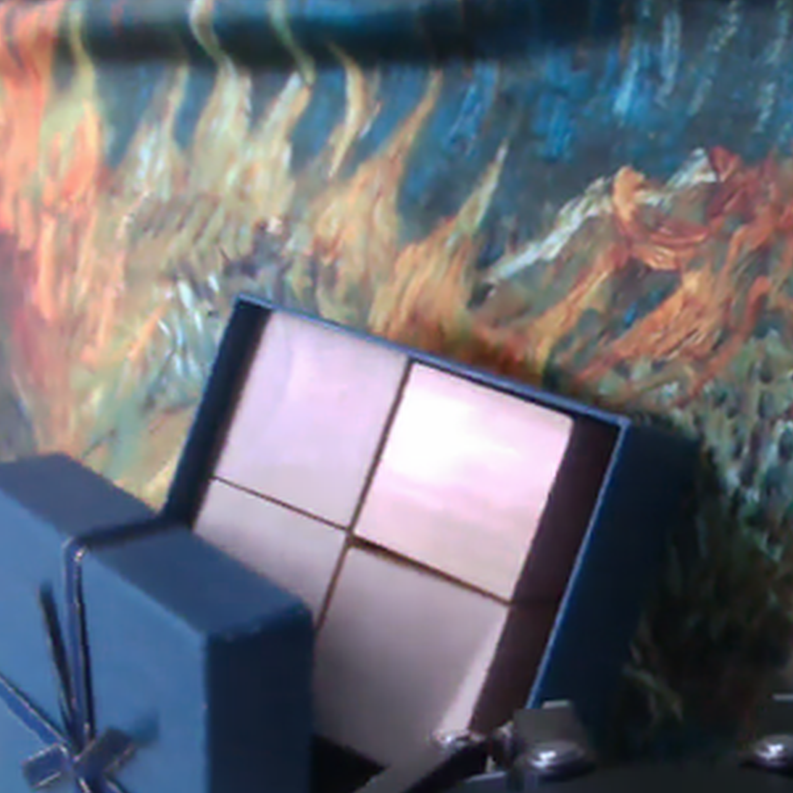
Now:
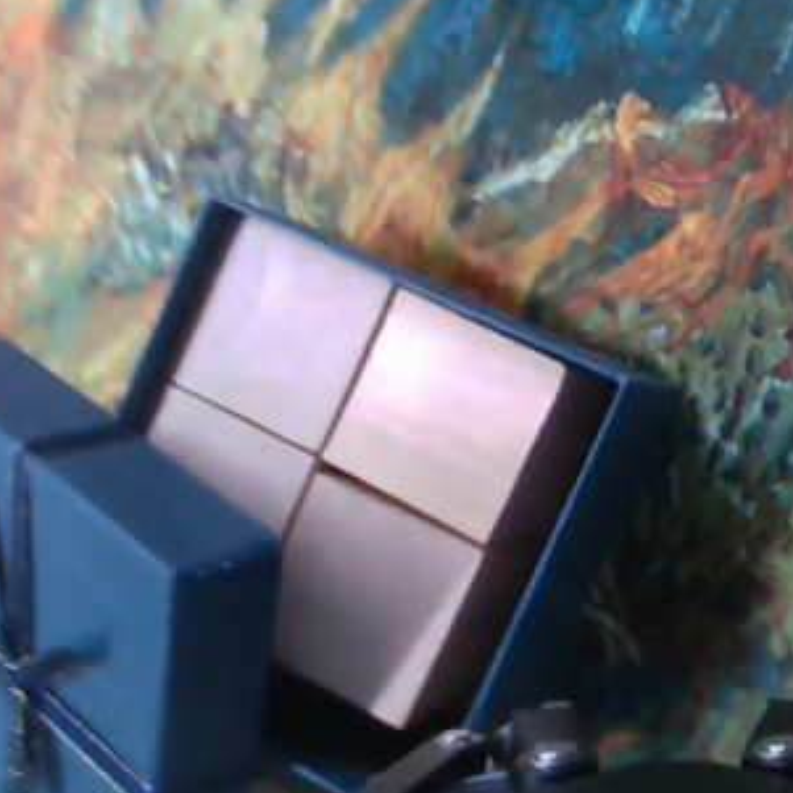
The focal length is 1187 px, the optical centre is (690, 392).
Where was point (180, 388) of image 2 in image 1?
[220, 480]
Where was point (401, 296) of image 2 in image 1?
[416, 370]
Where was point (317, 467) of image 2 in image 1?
[349, 542]
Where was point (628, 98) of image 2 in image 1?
[623, 172]
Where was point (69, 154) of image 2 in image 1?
[121, 285]
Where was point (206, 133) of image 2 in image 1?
[243, 251]
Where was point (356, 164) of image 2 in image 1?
[380, 264]
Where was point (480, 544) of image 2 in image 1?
[505, 601]
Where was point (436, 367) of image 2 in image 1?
[452, 434]
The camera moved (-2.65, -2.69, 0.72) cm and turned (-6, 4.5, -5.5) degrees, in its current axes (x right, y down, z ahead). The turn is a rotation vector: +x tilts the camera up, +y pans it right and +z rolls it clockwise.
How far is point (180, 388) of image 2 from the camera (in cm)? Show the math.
Same point in image 1: (220, 480)
Lens distortion: small
With the camera's turn undone = (220, 480) rotated by (6, -4.5, 5.5) degrees = (108, 305)
Disparity in y = 305 − 388 = -83 px
Pixels from centre = 305 − 392 = -87 px
Depth = (focal length × move down − pixels from centre × move ahead) ÷ disparity = (1187 × (-2.69) − (-87) × 0.72) ÷ (-83) = (-3193.03 − (-62.64)) ÷ (-83) = -3130.39 ÷ (-83) = 37.7 cm
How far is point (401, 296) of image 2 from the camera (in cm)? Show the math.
Same point in image 1: (416, 370)
Lens distortion: small
With the camera's turn undone = (416, 370) rotated by (6, -4.5, 5.5) degrees = (323, 212)
Disparity in y = 212 − 296 = -84 px
Pixels from centre = 212 − 392 = -180 px
Depth = (focal length × move down − pixels from centre × move ahead) ÷ disparity = (1187 × (-2.69) − (-180) × 0.72) ÷ (-84) = (-3193.03 − (-129.6)) ÷ (-84) = -3063.43 ÷ (-84) = 36.5 cm
